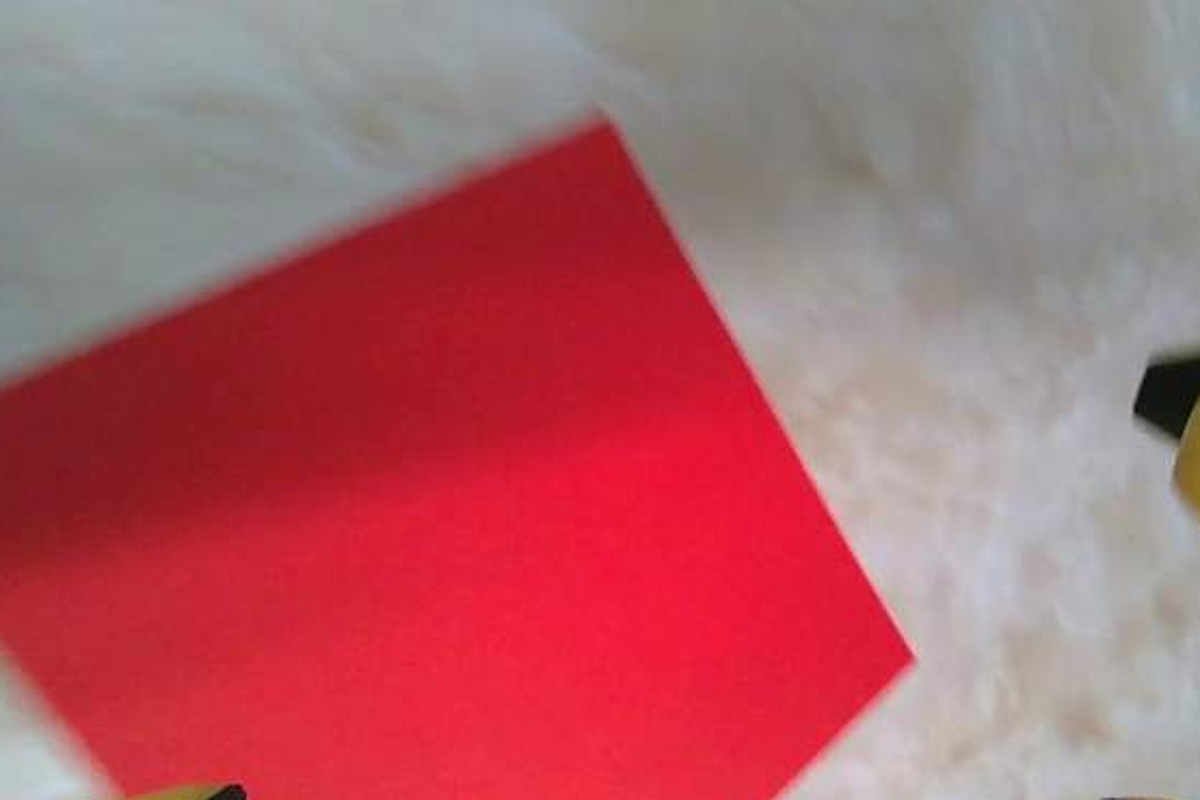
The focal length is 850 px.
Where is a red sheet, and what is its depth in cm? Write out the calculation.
Position in the image: (431, 539)
Opposite edges: (127, 791), (776, 422)
Span in pixels = sqrt((776 - 127)^2 + (791 - 422)^2) = 747 px
Physical span: about 18.5 cm
Depth = focal length * physical span / span in pixels = 850 * 18.5 / 747 = 21.1 cm
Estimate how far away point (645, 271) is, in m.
0.237
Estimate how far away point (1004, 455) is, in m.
0.300
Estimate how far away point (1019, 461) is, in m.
0.304
